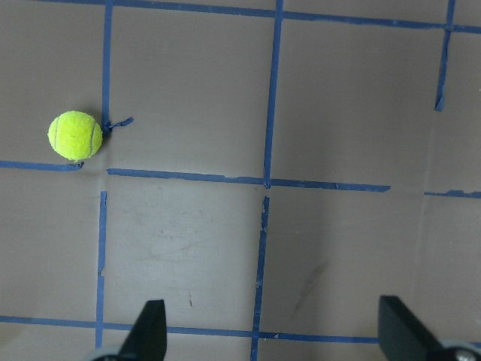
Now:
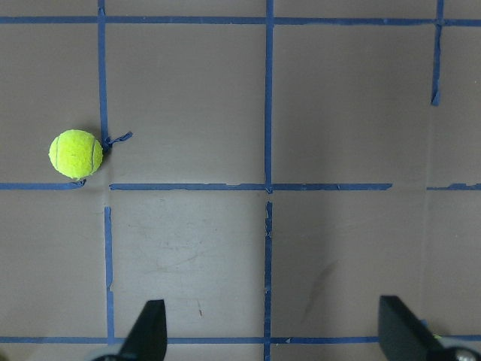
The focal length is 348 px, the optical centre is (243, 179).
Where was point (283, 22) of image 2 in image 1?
[292, 17]
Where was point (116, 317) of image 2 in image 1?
[106, 302]
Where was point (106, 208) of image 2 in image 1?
[102, 192]
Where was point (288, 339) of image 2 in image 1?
[276, 334]
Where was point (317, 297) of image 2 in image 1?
[308, 294]
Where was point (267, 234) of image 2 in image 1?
[263, 228]
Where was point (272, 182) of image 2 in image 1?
[271, 177]
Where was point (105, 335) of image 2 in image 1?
[94, 320]
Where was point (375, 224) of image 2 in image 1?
[370, 225]
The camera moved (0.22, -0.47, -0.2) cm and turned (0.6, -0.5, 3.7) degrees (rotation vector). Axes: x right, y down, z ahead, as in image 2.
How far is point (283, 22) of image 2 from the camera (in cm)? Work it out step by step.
Same point in image 1: (292, 17)
Lens distortion: small
With the camera's turn undone = (292, 17) rotated by (-0.6, 0.5, -3.7) degrees = (284, 18)
Parallax in y = 18 − 22 = -4 px, too small to triangulate
Depth ≈ 49.7 cm
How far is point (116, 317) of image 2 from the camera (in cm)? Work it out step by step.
Same point in image 1: (106, 302)
Lens distortion: small
With the camera's turn undone = (106, 302) rotated by (-0.6, 0.5, -3.7) degrees = (117, 314)
Parallax in y = 314 − 317 = -3 px, too small to triangulate
Depth ≈ 53.5 cm
